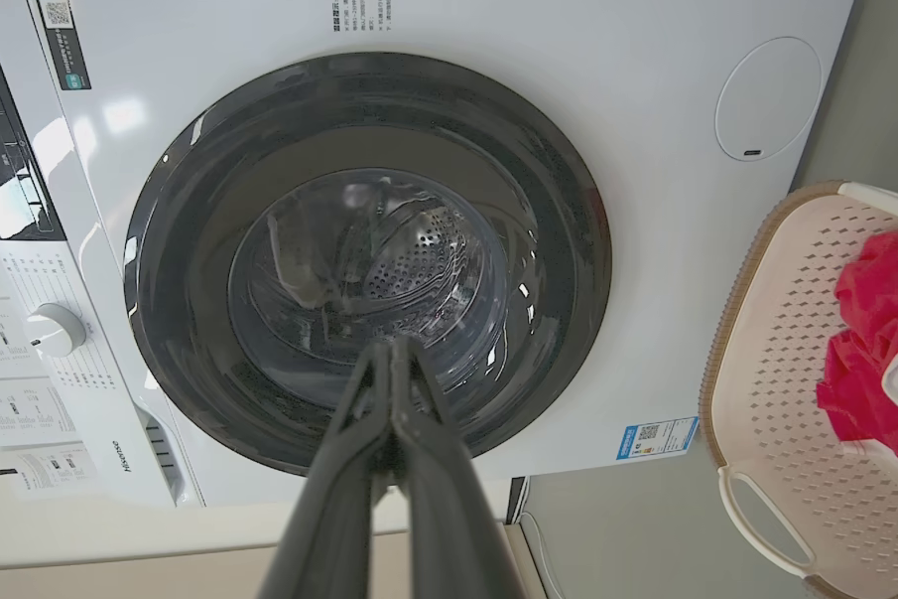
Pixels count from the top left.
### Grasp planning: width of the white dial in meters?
About 0.053 m.

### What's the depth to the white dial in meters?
About 0.497 m.

